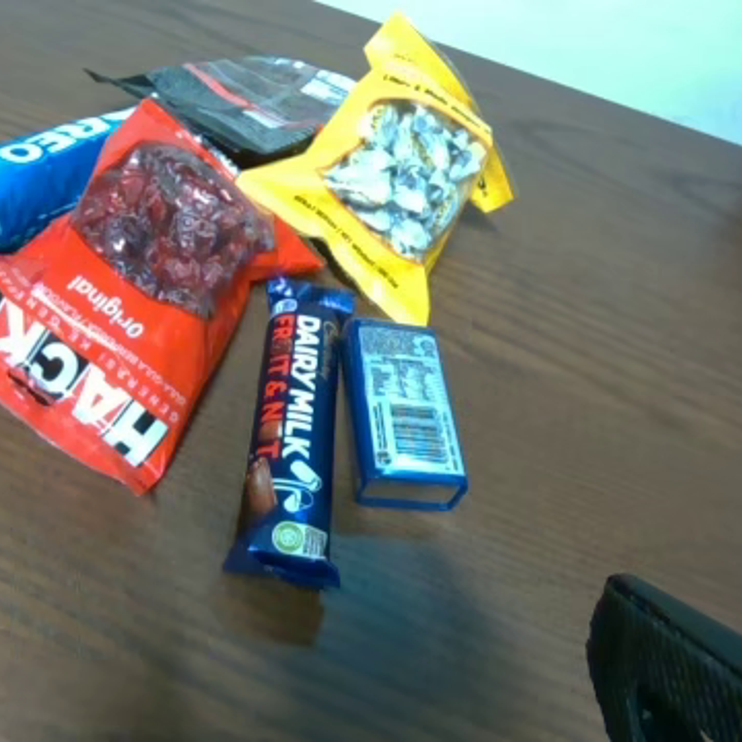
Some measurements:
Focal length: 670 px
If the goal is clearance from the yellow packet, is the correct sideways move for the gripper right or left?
Left
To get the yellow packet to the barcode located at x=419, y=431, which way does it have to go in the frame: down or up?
Down
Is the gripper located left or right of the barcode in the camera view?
Left
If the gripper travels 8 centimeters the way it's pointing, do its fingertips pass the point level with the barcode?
No
